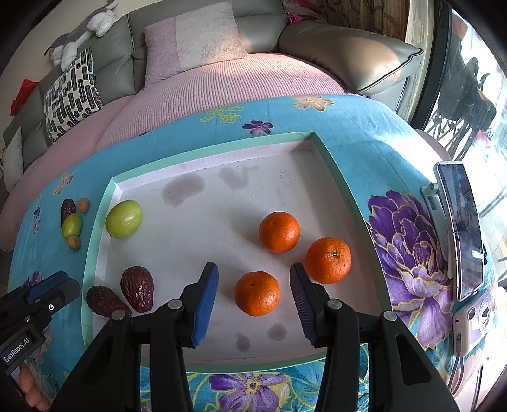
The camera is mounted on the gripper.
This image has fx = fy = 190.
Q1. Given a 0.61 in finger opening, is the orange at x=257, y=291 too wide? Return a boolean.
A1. True

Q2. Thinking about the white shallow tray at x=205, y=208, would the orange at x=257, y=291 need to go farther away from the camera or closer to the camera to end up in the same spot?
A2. Farther

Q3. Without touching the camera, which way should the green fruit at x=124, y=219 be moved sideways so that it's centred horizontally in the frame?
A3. Right

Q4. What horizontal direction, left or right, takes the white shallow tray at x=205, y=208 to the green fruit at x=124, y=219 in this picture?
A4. Left

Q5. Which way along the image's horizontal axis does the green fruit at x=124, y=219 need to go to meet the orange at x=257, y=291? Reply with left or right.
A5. Right

